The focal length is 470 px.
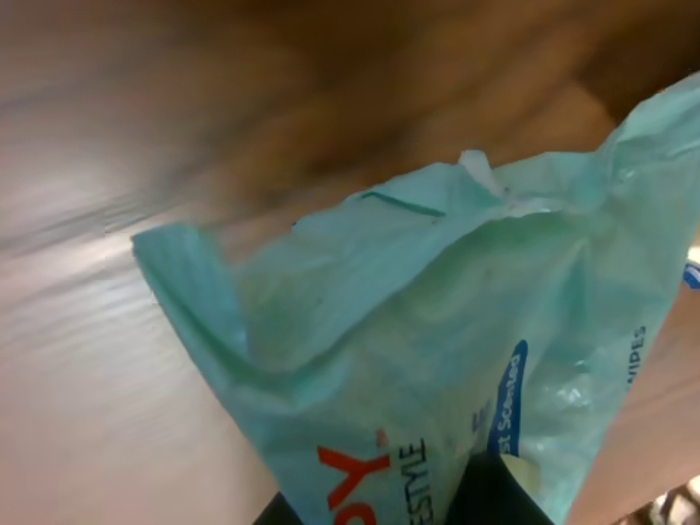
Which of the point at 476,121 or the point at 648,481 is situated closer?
the point at 476,121

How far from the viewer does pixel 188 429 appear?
0.189 meters

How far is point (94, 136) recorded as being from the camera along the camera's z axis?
0.399 feet

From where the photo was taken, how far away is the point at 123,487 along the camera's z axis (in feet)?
0.638

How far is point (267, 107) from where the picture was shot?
131mm

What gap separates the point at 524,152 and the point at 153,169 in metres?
0.122

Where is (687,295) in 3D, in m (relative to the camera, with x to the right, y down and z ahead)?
(0.196, 0.019, 0.260)

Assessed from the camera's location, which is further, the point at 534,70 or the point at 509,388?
the point at 534,70

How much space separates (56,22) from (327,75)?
2.48 inches

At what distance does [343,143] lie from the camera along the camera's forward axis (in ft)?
0.471

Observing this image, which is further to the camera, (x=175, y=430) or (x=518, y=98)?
(x=175, y=430)

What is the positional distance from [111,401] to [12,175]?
85 mm

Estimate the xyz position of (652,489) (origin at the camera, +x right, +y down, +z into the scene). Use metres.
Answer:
(0.288, 0.216, 0.429)

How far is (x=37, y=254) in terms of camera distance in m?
0.133

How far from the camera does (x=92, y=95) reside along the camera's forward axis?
0.117 m

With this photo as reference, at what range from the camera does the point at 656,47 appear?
0.524ft

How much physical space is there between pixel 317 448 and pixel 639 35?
0.173 m

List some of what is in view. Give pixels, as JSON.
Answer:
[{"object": "crinkled teal plastic wipes packet", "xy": [473, 336]}]
